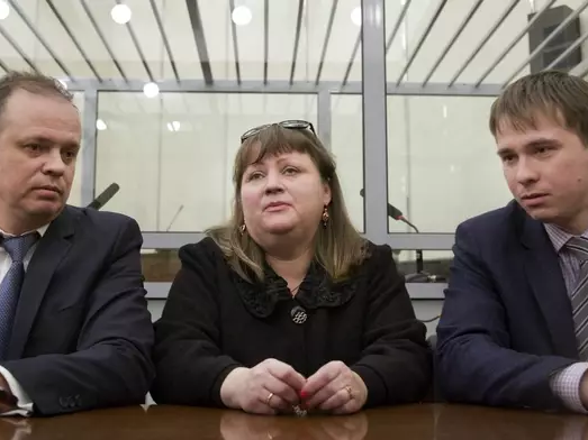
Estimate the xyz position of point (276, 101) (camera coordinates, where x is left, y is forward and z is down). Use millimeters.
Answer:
(91, 3331, -602)

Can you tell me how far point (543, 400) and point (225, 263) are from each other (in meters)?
0.81

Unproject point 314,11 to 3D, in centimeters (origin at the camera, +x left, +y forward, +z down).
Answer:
(-10, 316, -100)

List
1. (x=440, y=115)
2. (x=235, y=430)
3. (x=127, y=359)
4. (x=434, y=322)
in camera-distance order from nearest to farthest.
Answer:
(x=235, y=430) → (x=127, y=359) → (x=434, y=322) → (x=440, y=115)

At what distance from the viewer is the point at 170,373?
55.2 inches

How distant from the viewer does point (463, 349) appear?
139 cm

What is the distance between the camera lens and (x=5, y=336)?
138 cm

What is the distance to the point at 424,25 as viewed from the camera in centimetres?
304

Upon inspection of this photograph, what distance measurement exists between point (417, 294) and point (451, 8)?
4.37 ft

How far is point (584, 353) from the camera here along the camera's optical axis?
1405 mm

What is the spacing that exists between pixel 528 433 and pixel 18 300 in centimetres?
105

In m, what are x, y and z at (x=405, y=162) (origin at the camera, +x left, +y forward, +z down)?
(-0.49, 2.89, -0.25)

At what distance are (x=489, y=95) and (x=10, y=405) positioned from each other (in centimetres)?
269

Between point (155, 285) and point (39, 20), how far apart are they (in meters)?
1.46

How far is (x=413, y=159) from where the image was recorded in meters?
2.93

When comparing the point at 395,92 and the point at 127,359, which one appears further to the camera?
the point at 395,92

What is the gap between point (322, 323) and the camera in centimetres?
157

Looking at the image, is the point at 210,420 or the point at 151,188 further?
the point at 151,188

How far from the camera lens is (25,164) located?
1.47 m

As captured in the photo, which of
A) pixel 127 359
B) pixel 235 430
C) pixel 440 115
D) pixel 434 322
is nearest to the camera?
pixel 235 430

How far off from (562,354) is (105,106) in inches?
101

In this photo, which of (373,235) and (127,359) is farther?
(373,235)

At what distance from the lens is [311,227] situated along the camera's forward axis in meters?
1.67
